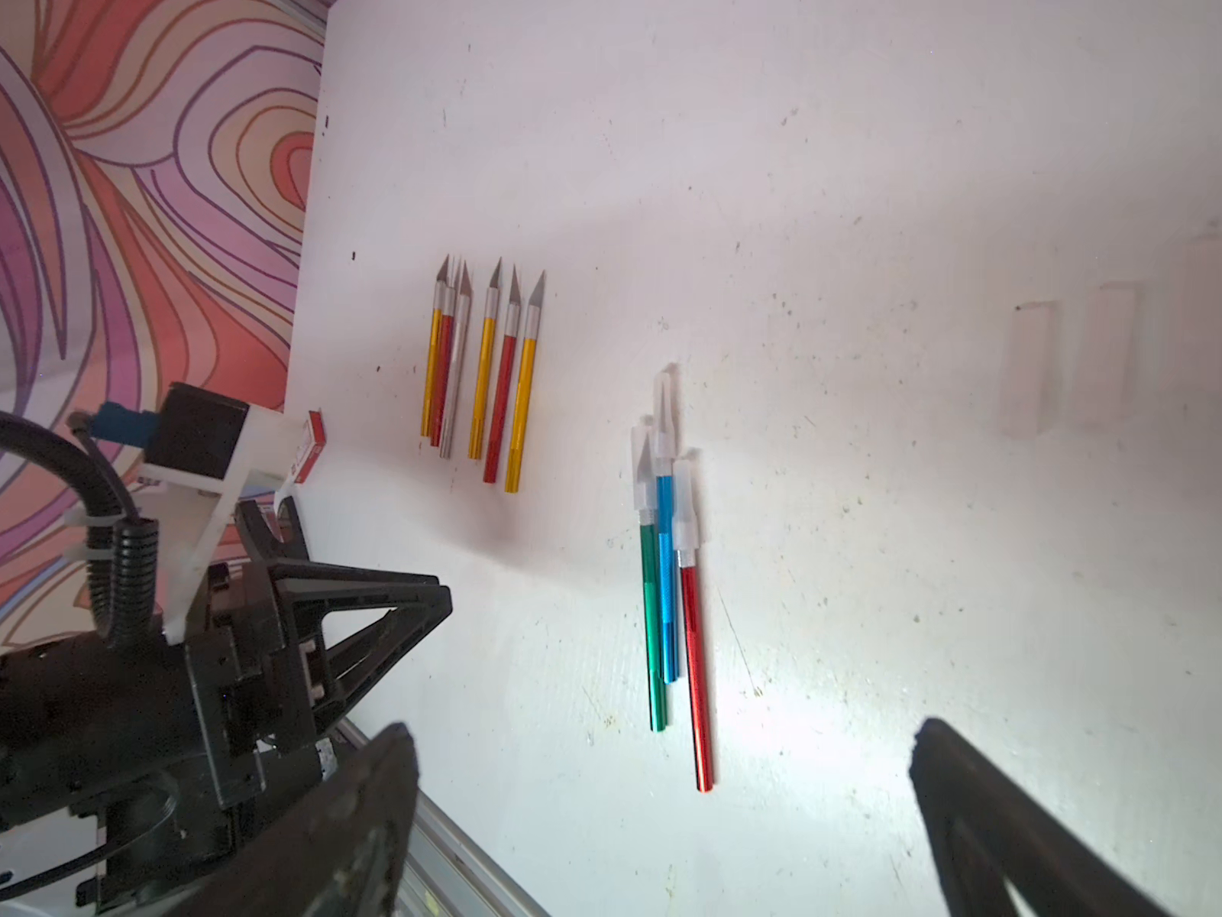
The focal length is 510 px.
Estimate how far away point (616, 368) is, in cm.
29.2
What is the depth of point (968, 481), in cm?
18.5
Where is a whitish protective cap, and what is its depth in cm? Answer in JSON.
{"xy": [686, 523], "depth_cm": 24.9}
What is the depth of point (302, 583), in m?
0.230
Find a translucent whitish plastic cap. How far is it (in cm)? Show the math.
Location: (665, 444)
Edges: (664, 371), (664, 476)
Size in the image = 476 - 371 = 105 px
Physical size ≈ 5.2 cm
Depth = focal length · physical size / size in the image = 510 · 5.2 / 105 = 25.3 cm
